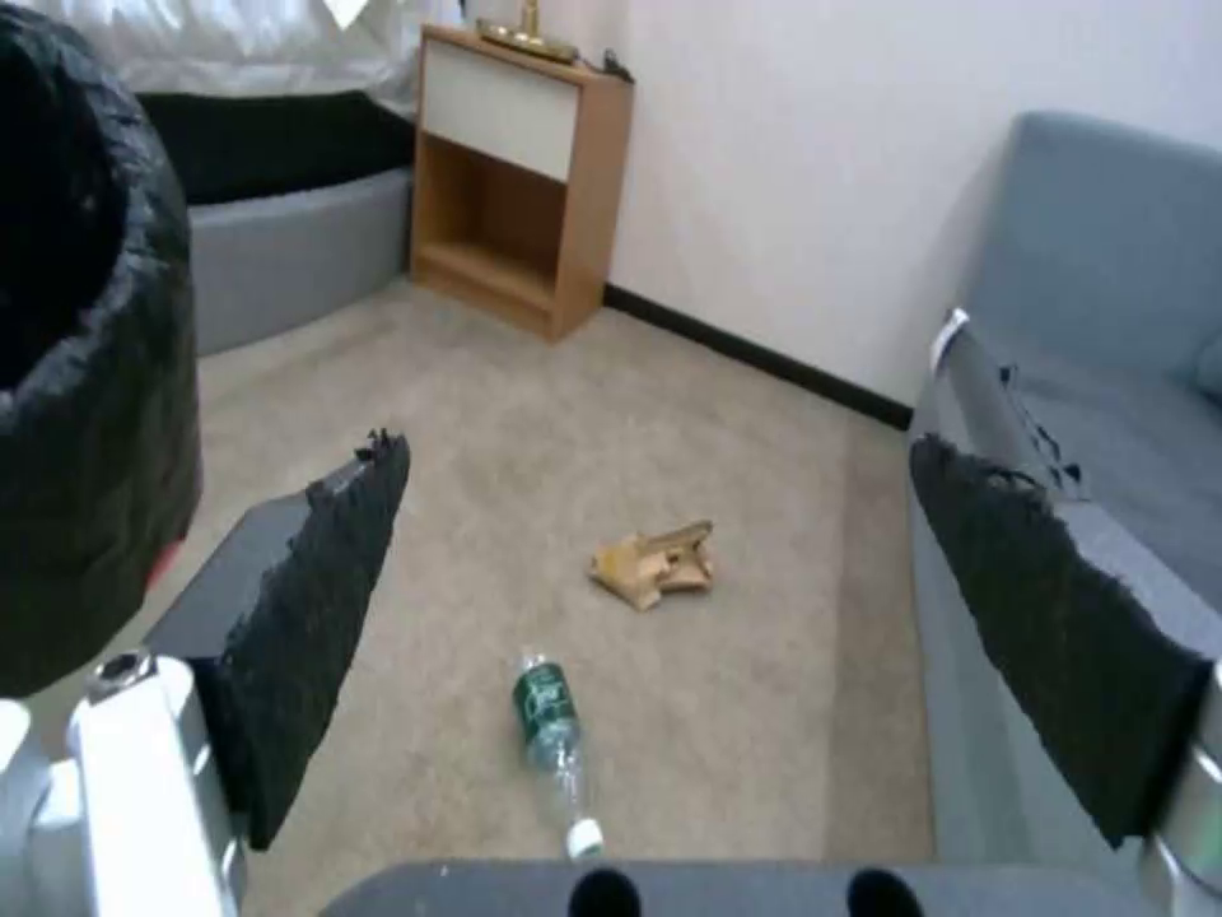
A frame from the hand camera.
the nightstand @ 517,190 width across - 50 centimetres.
viewer distance to the nightstand @ 517,190 - 167 centimetres.
